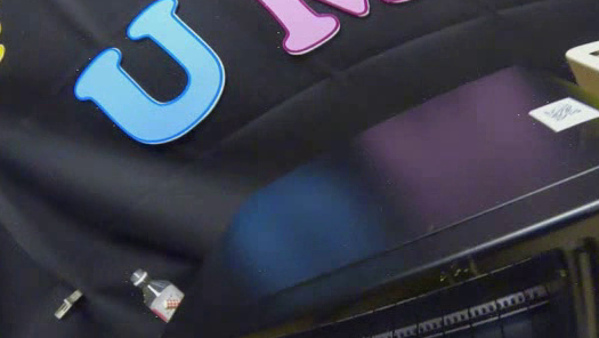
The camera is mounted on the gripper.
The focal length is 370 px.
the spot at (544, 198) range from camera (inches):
5.2
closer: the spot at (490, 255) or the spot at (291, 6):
spot at (490, 255)
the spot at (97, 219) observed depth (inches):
33.4
